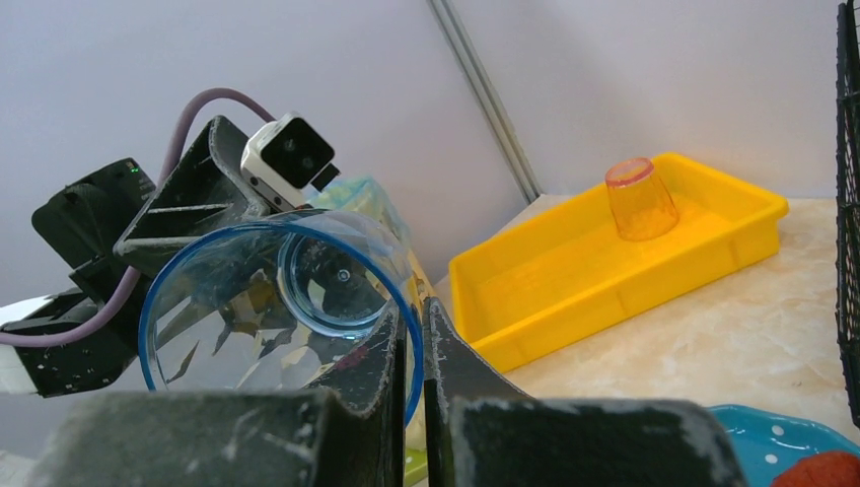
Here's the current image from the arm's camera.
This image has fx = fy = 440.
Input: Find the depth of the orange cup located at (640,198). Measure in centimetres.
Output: I'd estimate 57.5 centimetres.
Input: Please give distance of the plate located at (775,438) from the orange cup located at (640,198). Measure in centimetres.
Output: I'd say 33.5 centimetres.
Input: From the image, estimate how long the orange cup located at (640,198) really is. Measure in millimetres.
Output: Maybe 110 millimetres.
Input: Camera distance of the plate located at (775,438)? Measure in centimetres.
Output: Roughly 30.8 centimetres from the viewpoint.
